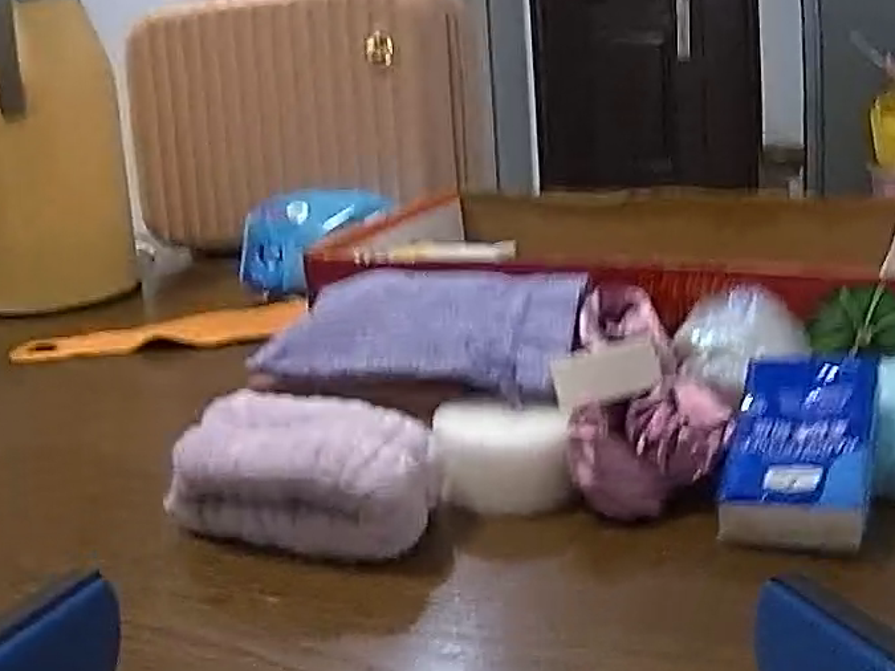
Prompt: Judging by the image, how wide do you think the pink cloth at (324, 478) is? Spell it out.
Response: Six centimetres

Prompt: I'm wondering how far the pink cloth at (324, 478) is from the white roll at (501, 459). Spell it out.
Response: Seven centimetres

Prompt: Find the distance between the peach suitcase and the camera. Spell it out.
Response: Seventy-nine centimetres

